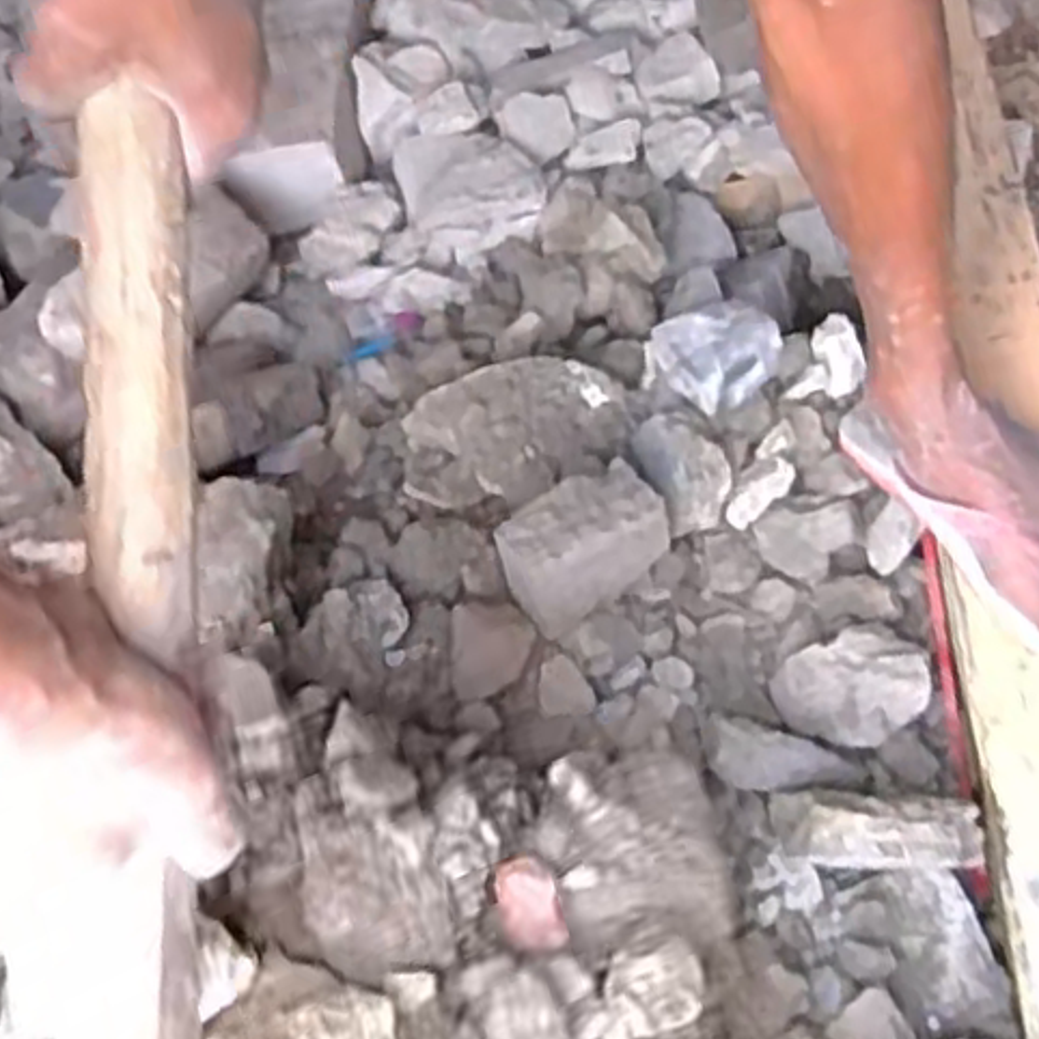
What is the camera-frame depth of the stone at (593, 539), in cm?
79.9
